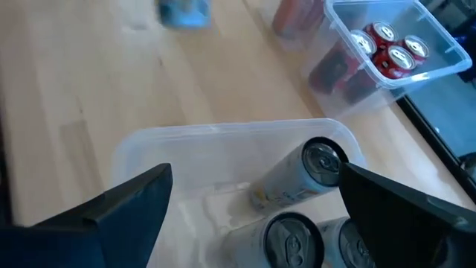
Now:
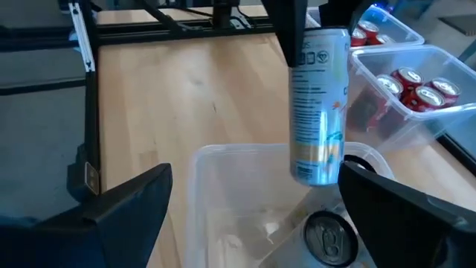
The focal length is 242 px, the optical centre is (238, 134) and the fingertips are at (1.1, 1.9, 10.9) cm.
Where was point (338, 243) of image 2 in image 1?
[303, 250]
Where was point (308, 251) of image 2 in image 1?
[268, 263]
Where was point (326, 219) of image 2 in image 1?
[291, 222]
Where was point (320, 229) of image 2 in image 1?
[283, 235]
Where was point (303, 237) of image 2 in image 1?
[263, 245]
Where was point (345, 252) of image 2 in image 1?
[310, 261]
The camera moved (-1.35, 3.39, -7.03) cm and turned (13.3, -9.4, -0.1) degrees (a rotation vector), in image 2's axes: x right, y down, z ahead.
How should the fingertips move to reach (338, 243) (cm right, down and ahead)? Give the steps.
Match in image 1: (303, 250)
Lens distortion: small
Corrected for the turn = (303, 250) rotated by (-13.3, 9.4, 0.1) degrees = (363, 341)
Shift in y = 341 - 243 = 98 px
Pixels from centre = 341 - 134 = 207 px
Depth = (focal length * move down - pixels from centre * move ahead) / shift = (242 * 3.39 - 207 * (-7.03)) / 98 = (820.38 - (-1455.21)) / 98 = 2275.59 / 98 = 23.2 cm
Right of the camera: about 9.8 cm
Down from the camera: about 10.5 cm
From the fingertips = (right, down, depth) - fingertips = (9.8, 10.5, 23.2) - (1.1, 1.9, 10.9) = (8.7, 8.6, 12.3) cm
If I closed now, would that point be between the fingertips? no
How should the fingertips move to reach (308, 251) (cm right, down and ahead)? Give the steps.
Match in image 1: (268, 263)
Lens distortion: small
Corrected for the turn = (268, 263) rotated by (-13.3, 9.4, 0.1) degrees = (319, 355)
Shift in y = 355 - 251 = 104 px
Pixels from centre = 355 - 134 = 221 px
Depth = (focal length * move down - pixels from centre * move ahead) / shift = (242 * 3.39 - 221 * (-7.03)) / 104 = (820.38 - (-1553.63)) / 104 = 2374.01 / 104 = 22.8 cm
Right of the camera = (x - centre x) * depth / focal length = (308 - 238) * 22.8 / 242 = 6.6 cm
Down from the camera = (y - centre y) * depth / focal length = (251 - 134) * 22.8 / 242 = 11.0 cm
From the fingertips = (right, down, depth) - fingertips = (6.6, 11.0, 22.8) - (1.1, 1.9, 10.9) = (5.5, 9.1, 11.9) cm
If I closed now, would that point be between the fingertips? no
